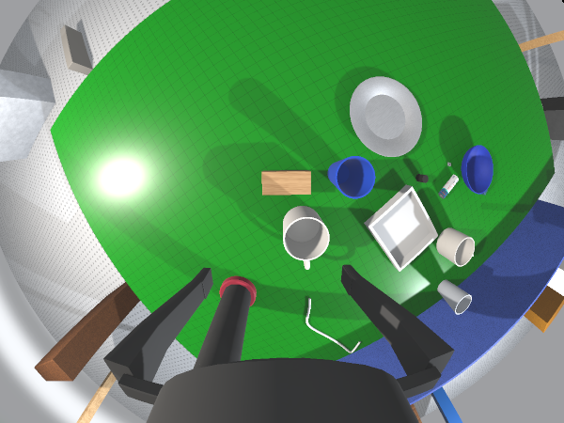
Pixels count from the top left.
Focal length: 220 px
Give the 3D distance separating the block located at (286, 182) and the battery located at (448, 186). Use cm.
Answer:
41 cm
i need the depth for the cup located at (352, 176)
Use cm.
Answer:
43 cm
Estimate the camera's range to the plate located at (385, 117). Use cm.
Answer:
42 cm
how far away is the cup located at (352, 176) from the plate located at (385, 117)
Use cm.
Answer:
16 cm
What depth does the camera see the battery located at (448, 186) at (cm)?
Answer:
44 cm
Out of the tray located at (402, 227) and the block located at (286, 182), which is closer in?
Answer:
the block
69 cm — is the cap located at (422, 178) closer than that to the camera?
Answer:
yep
